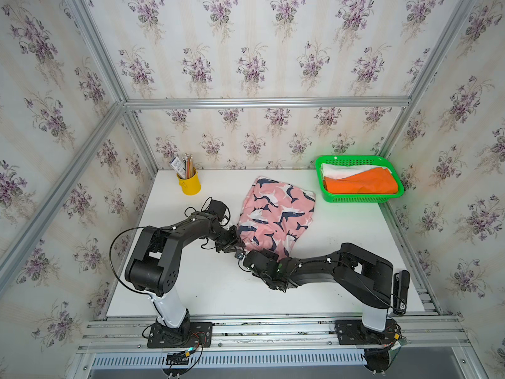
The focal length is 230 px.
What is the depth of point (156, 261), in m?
0.502
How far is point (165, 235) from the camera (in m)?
0.526
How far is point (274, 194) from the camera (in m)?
1.099
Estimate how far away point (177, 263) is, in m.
0.509
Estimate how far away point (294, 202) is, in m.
1.076
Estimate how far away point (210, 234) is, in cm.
71.7
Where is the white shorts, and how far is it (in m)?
(330, 172), 1.119 m
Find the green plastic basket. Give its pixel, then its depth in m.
(330, 197), 1.028 m
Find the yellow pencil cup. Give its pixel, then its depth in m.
(191, 186), 1.062 m
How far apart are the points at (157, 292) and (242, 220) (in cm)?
53.1
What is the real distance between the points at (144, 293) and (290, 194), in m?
0.750
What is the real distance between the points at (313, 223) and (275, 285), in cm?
42.8
